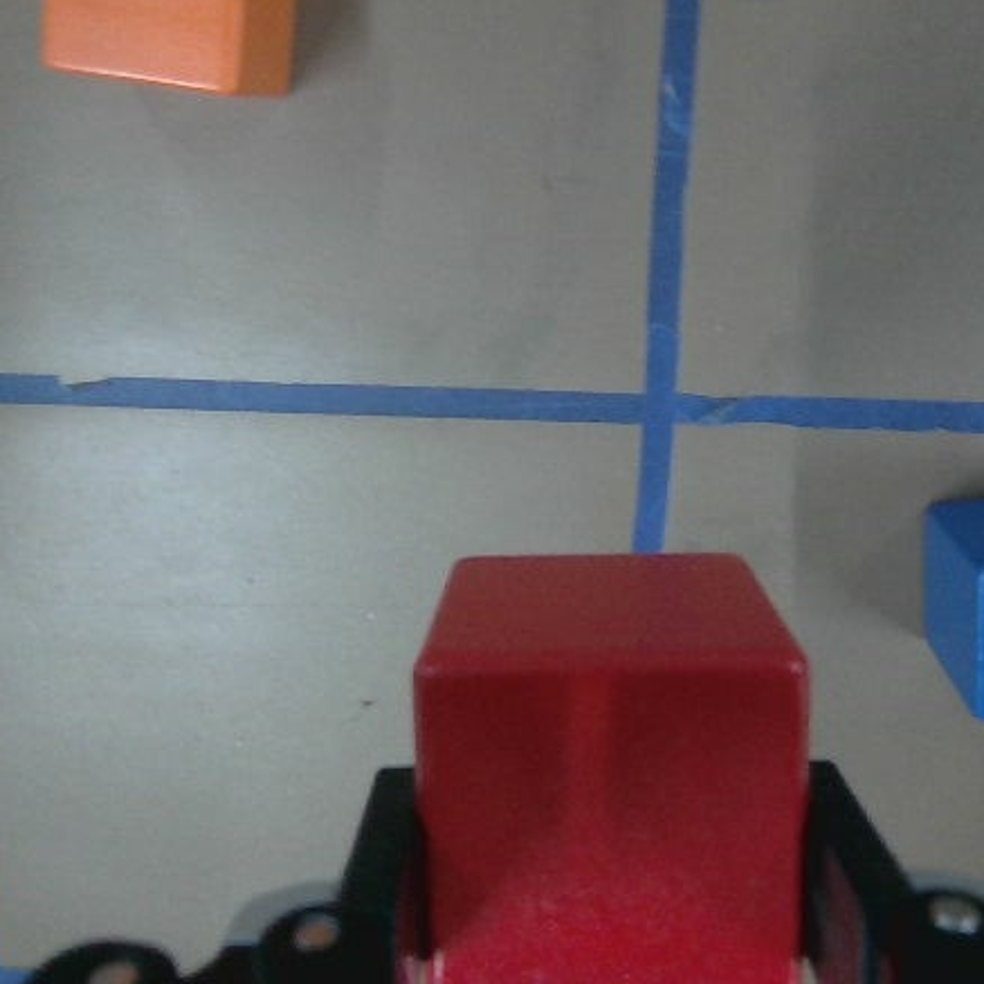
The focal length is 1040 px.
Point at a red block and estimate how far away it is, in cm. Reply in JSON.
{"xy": [614, 702], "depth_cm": 12.7}
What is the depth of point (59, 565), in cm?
34.9
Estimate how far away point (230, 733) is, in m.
0.366
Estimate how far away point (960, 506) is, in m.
0.324
